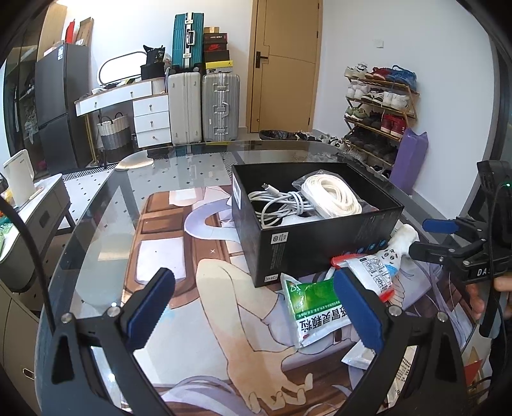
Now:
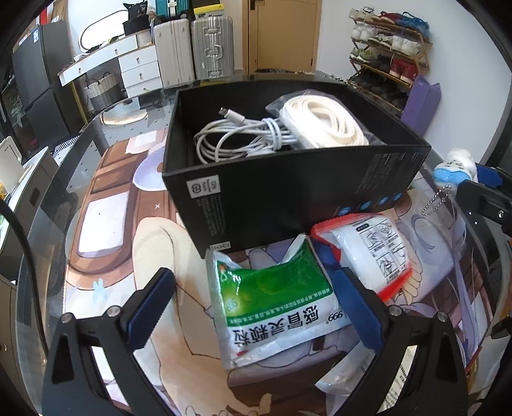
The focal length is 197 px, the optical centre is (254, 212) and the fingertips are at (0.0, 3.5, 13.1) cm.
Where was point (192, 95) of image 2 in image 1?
[244, 173]
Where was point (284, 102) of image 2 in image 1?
[305, 179]
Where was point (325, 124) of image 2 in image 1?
[332, 197]
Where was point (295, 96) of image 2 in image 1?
[312, 175]
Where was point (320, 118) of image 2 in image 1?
[329, 192]
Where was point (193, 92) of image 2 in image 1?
[244, 171]
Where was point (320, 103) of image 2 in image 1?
[329, 180]
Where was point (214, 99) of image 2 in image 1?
[258, 175]
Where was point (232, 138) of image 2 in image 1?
[271, 206]
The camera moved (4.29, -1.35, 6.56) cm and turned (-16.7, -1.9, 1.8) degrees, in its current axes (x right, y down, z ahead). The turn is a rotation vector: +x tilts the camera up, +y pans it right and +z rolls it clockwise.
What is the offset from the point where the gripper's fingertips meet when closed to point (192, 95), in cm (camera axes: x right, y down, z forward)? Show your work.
Match in image 1: (244, 173)
Lens distortion: too large to triangulate
Depth ≈ 13.8 cm
Right of the camera ≈ -5.2 cm
Down from the camera ≈ -9.8 cm
Offset = (right, down, depth) - fingertips = (-5.2, -9.8, 13.8) - (0.0, 3.5, 13.1) = (-5.2, -13.3, 0.7) cm
Is that point where the fingertips would close? no
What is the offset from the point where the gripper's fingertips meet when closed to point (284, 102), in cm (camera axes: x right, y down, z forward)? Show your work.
Match in image 1: (305, 179)
Lens distortion: large, but it has little effect on this depth
Without the rotation = (305, 179) rotated by (16.7, 1.9, -1.8) degrees = (315, 112)
Disparity in x = 315 - 284 = 31 px
Pixels from centre = 315 - 254 = 61 px
Depth = (focal length · move right - pixels from centre · move ahead) / disparity = (197 · 4.29 - 61 · 6.56) / 31 = (845.13 - 400.16) / 31 = 444.97 / 31 = 14.4 cm
Right of the camera ≈ 2.5 cm
Down from the camera ≈ -9.2 cm
Offset = (right, down, depth) - fingertips = (2.5, -9.2, 14.4) - (0.0, 3.5, 13.1) = (2.5, -12.7, 1.3) cm
Is that point where the fingertips would close? no
